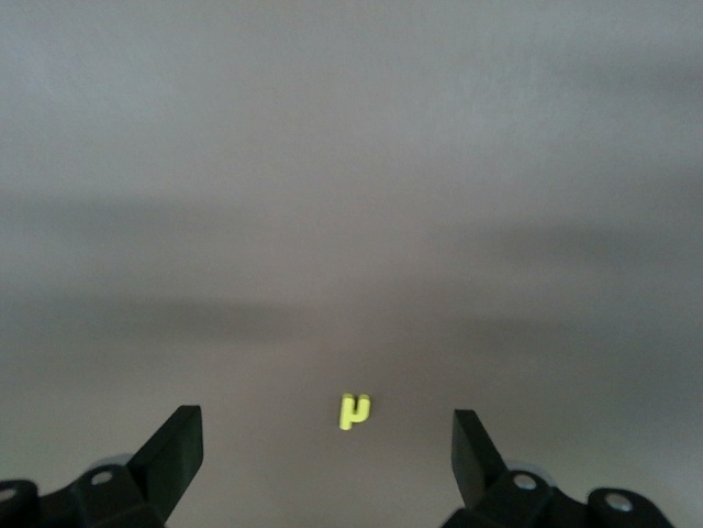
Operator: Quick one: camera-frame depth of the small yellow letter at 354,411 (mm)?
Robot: around 392 mm
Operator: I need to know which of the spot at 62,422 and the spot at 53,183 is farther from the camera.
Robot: the spot at 62,422
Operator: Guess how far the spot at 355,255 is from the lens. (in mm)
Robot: around 355 mm
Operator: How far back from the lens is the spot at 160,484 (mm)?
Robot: around 119 mm
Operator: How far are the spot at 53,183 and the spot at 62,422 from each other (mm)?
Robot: around 217 mm
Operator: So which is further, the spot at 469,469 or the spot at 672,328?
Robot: the spot at 672,328
